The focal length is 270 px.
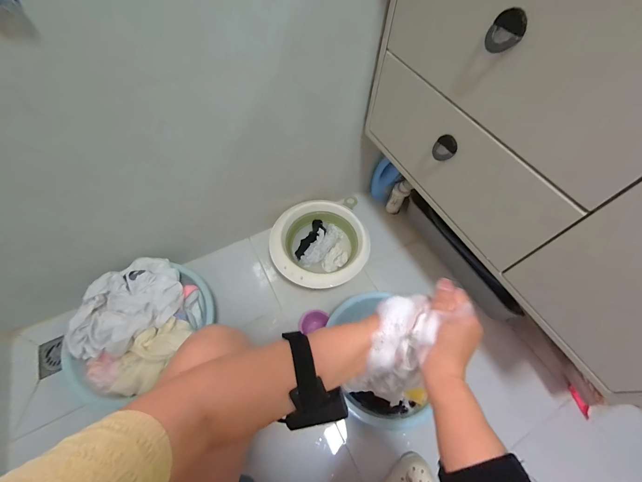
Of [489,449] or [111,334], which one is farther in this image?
[111,334]

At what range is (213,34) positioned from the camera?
0.472 metres

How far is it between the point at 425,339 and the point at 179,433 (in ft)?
0.854

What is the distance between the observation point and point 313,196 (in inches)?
40.23

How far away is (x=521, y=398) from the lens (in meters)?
0.764

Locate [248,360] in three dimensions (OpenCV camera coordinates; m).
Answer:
(-0.075, 0.124, 0.283)

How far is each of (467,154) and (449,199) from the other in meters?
0.099

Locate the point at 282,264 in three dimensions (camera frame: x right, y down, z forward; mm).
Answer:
(-114, 70, 803)

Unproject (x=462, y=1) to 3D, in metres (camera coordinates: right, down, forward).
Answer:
(0.220, -0.374, 0.428)

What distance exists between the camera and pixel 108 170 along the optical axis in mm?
469

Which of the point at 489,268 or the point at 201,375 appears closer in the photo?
the point at 201,375

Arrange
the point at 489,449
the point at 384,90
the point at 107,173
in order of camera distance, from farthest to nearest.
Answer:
1. the point at 384,90
2. the point at 107,173
3. the point at 489,449

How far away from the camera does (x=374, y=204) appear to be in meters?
1.053

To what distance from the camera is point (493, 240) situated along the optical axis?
54.2 cm

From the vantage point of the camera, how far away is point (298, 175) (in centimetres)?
91.8

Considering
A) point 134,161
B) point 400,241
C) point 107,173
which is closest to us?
point 107,173

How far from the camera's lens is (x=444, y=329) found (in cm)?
31.2

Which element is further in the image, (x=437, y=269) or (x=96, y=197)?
(x=437, y=269)

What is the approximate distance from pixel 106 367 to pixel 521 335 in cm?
109.4

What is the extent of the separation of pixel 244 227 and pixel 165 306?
0.363 meters

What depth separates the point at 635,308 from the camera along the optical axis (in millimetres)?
364

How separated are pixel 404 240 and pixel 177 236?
2.479 ft

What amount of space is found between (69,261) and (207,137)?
378 mm
